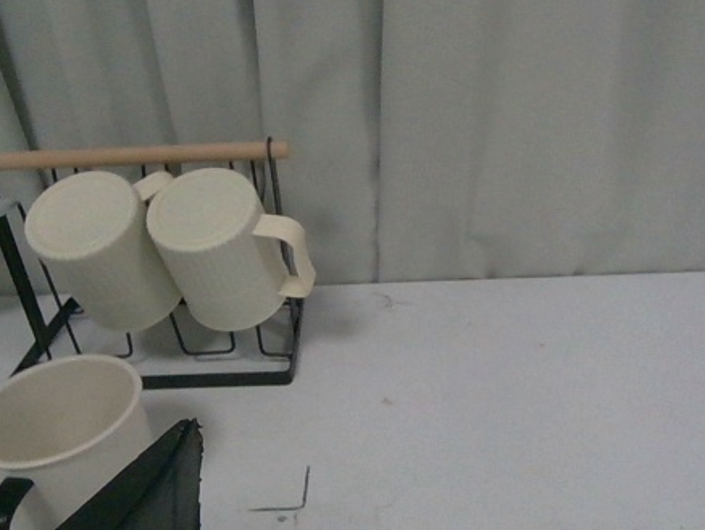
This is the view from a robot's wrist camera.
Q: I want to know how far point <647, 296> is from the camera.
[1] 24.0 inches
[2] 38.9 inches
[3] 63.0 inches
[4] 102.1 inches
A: 1
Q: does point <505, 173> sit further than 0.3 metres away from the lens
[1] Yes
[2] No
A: 1
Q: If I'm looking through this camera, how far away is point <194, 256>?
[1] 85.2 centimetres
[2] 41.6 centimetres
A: 2
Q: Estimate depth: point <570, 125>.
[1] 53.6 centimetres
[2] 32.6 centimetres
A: 1
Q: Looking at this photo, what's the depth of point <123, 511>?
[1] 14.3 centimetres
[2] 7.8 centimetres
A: 2
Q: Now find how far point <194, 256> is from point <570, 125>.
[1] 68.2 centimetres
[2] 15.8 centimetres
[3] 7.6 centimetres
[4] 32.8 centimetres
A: 4
